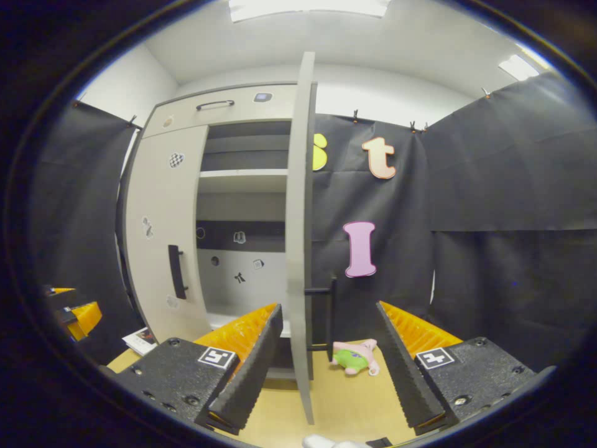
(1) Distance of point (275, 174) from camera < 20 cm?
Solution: no
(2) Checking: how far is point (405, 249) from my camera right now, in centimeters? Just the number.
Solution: 97.4
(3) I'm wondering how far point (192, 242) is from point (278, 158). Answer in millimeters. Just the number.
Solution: 468
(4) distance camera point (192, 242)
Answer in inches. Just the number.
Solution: 16.4
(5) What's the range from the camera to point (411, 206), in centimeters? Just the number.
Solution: 98.0
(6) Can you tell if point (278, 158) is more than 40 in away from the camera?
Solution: no
